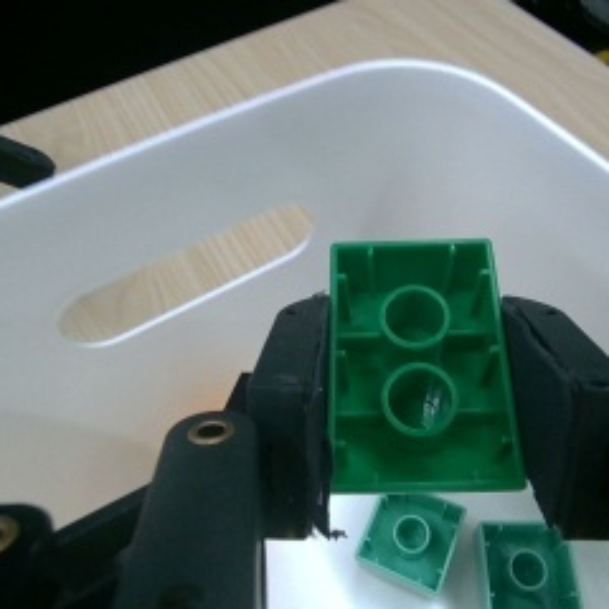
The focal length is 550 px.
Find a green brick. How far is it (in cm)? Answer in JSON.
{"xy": [422, 425], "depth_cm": 9.7}
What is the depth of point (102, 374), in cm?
18.1
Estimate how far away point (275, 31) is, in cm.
42.6
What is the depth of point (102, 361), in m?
0.177
